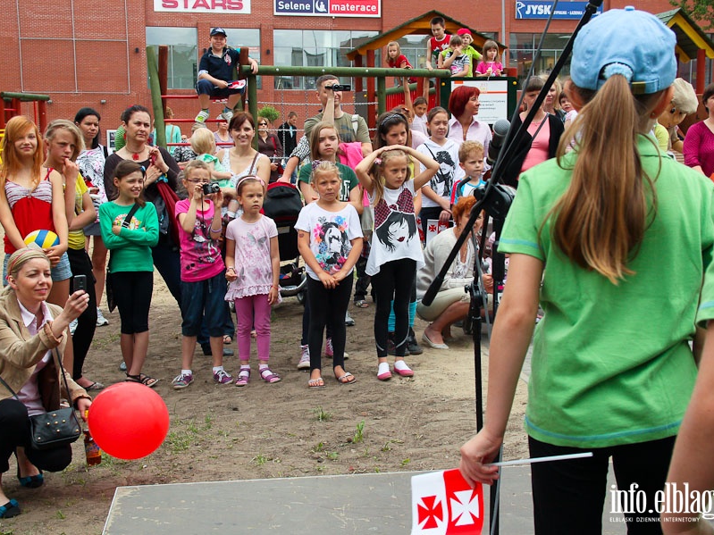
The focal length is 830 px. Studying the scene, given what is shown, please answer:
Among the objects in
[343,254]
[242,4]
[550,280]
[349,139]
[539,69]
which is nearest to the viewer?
[550,280]

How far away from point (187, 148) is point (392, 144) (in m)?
2.88

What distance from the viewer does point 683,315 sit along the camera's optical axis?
191cm

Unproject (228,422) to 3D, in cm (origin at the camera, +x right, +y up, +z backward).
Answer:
(-85, -102, -550)

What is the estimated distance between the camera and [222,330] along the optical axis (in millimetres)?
6370

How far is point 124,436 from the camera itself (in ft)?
12.7

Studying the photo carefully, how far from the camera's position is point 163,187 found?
669 cm

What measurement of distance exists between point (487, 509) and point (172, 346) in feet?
14.7

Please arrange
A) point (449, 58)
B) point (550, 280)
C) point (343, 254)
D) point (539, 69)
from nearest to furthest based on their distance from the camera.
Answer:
point (550, 280), point (343, 254), point (449, 58), point (539, 69)

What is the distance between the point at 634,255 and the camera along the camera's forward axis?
6.22 feet

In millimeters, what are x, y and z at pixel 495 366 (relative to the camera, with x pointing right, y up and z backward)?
(325, -233, -1958)

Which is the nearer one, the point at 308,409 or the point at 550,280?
the point at 550,280

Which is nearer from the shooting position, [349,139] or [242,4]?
[349,139]

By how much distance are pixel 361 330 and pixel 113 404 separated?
14.0 ft

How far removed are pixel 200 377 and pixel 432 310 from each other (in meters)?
2.08

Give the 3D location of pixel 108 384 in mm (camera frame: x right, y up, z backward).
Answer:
(-1916, -903, -6401)

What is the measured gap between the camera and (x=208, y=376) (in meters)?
6.64

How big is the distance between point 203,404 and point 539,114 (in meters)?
3.53

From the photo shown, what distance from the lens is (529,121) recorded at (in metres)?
2.34

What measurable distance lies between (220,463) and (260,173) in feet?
10.3

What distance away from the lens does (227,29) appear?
38478 mm

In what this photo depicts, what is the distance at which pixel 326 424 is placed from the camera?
17.6 feet

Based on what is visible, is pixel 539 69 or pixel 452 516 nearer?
pixel 452 516
